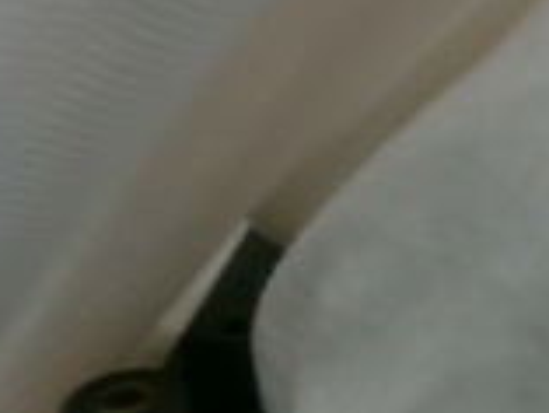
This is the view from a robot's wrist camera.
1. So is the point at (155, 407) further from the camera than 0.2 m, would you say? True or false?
False
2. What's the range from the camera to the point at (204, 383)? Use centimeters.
9.1 cm
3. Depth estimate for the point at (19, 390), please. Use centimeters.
12.1 cm
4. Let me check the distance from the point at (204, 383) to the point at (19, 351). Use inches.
1.6 in
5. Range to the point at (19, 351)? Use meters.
0.120 m
